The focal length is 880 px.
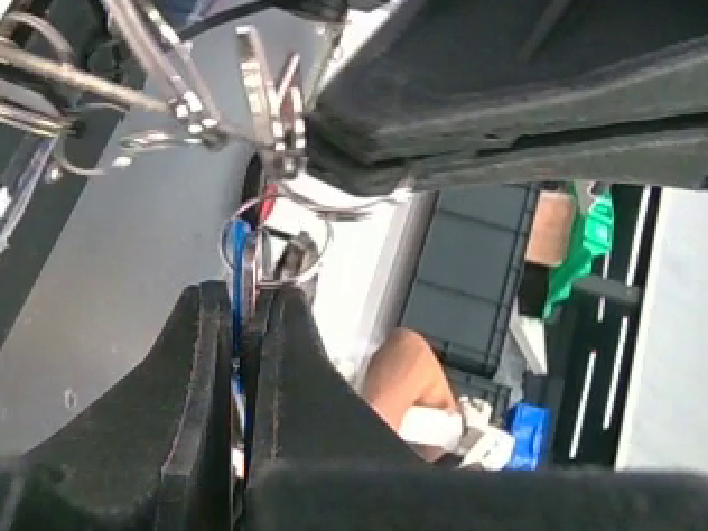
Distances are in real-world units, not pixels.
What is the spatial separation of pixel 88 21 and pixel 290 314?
0.389 m

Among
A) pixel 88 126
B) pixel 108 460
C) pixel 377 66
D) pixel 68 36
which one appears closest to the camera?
pixel 108 460

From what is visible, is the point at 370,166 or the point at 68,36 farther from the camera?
the point at 68,36

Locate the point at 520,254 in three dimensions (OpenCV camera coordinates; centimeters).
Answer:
(49.2, -3.7, 266.1)

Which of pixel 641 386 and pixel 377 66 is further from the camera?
pixel 641 386

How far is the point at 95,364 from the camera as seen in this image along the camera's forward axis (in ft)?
2.077

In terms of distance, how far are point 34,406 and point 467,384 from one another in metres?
2.063

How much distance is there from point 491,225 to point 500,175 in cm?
257.0

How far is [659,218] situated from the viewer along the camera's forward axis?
10.456 feet

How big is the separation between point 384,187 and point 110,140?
1.394ft

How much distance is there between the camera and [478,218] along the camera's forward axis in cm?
270.0

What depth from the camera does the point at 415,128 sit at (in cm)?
13.9

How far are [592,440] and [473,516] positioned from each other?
10.247 feet

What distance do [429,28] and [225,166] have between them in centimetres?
68.2

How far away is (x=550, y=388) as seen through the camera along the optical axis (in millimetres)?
3062

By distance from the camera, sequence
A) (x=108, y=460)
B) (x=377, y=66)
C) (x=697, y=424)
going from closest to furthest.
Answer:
1. (x=108, y=460)
2. (x=377, y=66)
3. (x=697, y=424)

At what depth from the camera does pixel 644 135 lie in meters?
0.159

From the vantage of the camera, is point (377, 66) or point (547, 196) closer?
point (377, 66)

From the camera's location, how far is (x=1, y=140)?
16.48 inches

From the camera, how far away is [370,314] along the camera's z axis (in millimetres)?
2627

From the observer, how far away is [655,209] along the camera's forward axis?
3.225m

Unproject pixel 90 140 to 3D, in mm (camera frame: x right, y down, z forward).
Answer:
(-156, -74, 506)

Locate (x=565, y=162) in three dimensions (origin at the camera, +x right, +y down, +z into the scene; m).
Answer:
(0.037, -0.018, 0.157)
